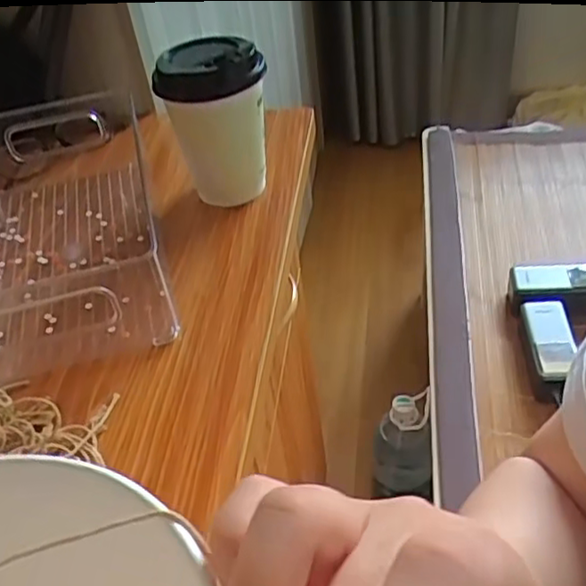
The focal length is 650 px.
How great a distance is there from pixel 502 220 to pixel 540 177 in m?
0.099

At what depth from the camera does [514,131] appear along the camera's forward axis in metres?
1.130

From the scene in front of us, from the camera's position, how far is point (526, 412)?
774 mm

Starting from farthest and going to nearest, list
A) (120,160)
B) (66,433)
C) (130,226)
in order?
1. (120,160)
2. (130,226)
3. (66,433)

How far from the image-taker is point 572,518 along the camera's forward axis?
34.0 cm

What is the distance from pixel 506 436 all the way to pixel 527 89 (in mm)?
1343

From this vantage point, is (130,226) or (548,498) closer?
(548,498)

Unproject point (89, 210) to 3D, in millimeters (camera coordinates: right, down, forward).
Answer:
(-176, -71, 567)

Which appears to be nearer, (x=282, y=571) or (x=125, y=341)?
(x=282, y=571)

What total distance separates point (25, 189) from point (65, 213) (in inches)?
2.60

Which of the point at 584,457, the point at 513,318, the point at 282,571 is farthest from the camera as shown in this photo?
the point at 513,318

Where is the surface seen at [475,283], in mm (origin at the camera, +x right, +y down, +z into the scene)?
(283, -15, 1018)

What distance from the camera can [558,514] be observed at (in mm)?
343

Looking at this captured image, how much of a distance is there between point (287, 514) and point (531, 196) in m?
1.007

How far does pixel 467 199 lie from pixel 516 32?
2.584 feet

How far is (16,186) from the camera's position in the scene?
61.6 cm

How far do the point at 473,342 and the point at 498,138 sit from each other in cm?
46.9

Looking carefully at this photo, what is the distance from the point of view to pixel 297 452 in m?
0.739

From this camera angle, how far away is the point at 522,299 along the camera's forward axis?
2.733 feet

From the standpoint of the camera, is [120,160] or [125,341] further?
[120,160]

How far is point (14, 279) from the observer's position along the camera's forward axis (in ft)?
1.673

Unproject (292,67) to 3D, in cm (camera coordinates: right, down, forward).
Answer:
(-0.1, -57.7, 167.9)

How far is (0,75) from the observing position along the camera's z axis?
25.76 inches
